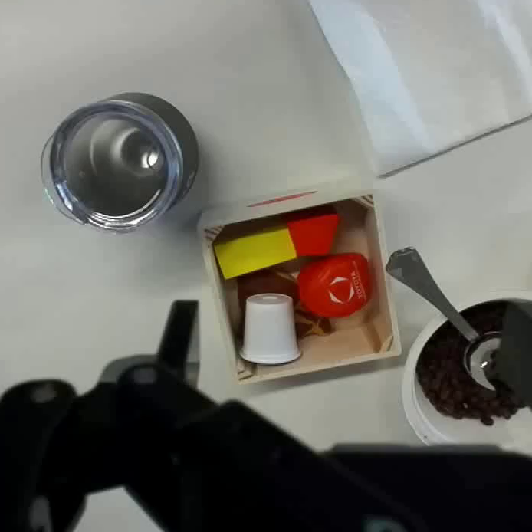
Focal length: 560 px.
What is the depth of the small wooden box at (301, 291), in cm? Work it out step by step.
Real size ≈ 13.9 cm
Edges: (283, 194), (316, 370)
Apparent size = sqrt((316 - 283)^2 + (370 - 194)^2) = 179 px
Distance = focal length * real size / apparent size = 560 * 13.9 / 179 = 43.5 cm
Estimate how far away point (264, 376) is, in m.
0.430
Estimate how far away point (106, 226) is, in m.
0.336
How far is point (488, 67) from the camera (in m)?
0.424
